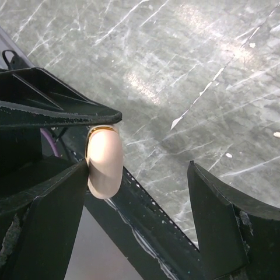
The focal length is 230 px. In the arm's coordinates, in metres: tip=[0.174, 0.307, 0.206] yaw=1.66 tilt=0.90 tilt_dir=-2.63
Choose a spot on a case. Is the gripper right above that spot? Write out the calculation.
Case: pixel (103, 160)
Spot straight below the gripper: (207, 141)
Offset right in the picture: about -0.018 m
Offset up in the picture: about 0.005 m (measured parallel to the ground, though from here the point appears below the landing spot)
Picture right, in the arm's axes = (cos(yaw), sin(yaw)) = (cos(1.66), sin(1.66)) = (-0.089, 0.996)
Picture up, in the arm's axes = (-sin(yaw), cos(yaw)) = (-0.996, -0.089)
Move = offset right * picture right + offset up * picture up = -0.018 * (-0.089, 0.996) + 0.005 * (-0.996, -0.089) = (-0.003, -0.018) m
Target = tip + move = (0.174, 0.307) + (-0.003, -0.018) = (0.171, 0.289) m
Distance to move = sqrt((-0.003)^2 + (-0.018)^2) = 0.018 m
Lined up (within 0.02 m)? 0.018 < 0.02, so yes
